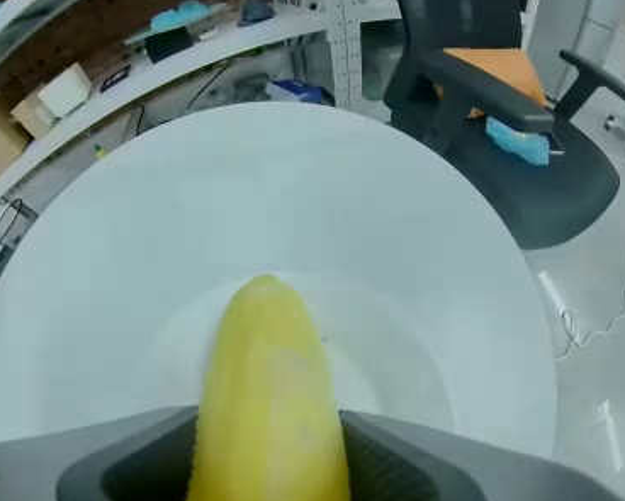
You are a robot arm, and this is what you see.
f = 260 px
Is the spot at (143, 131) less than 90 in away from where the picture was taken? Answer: Yes.
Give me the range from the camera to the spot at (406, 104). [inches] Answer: 23.0 in.
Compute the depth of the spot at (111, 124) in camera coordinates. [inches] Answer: 40.8 in.
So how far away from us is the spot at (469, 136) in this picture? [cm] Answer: 50.1 cm.
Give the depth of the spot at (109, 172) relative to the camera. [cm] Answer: 21.7 cm.
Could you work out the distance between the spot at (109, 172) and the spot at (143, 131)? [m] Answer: 1.202 m.
